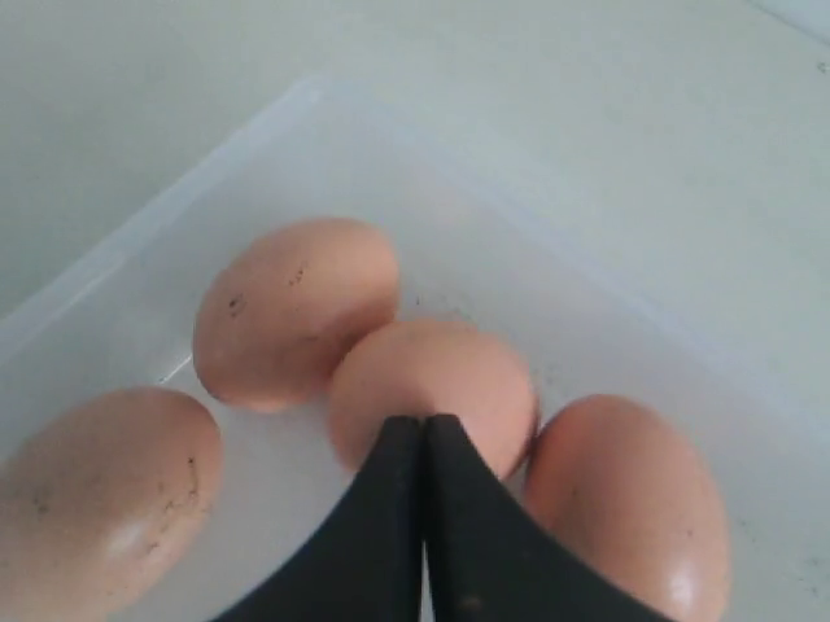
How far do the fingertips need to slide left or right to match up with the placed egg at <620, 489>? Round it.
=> 4 cm right
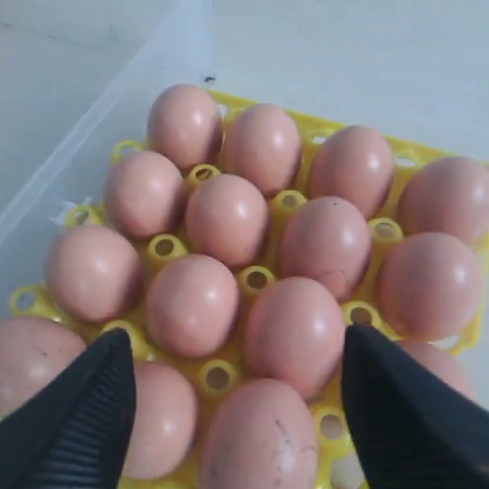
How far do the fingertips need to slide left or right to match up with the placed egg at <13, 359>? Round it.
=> 8 cm left
